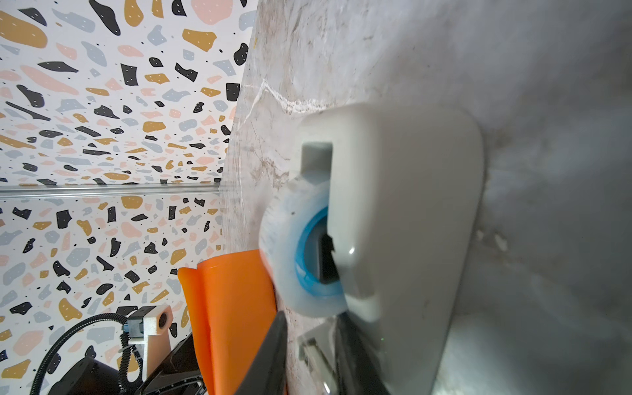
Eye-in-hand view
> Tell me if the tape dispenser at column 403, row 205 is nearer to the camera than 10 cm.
Yes
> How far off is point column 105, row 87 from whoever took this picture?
The distance from the camera to point column 105, row 87 is 44.9 cm.
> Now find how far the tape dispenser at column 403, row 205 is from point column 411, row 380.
From point column 411, row 380 to the tape dispenser at column 403, row 205 it is 7.0 cm.
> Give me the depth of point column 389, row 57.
Point column 389, row 57 lies at roughly 10.9 cm from the camera.
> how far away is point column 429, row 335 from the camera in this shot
Along the camera's viewing axis, point column 429, row 335 is 8.2 cm out.
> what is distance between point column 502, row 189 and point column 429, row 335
As the crow flies, point column 502, row 189 to point column 429, row 335 is 5.4 cm.
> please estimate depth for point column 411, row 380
As far as I can tell, point column 411, row 380 is 8.6 cm from the camera.
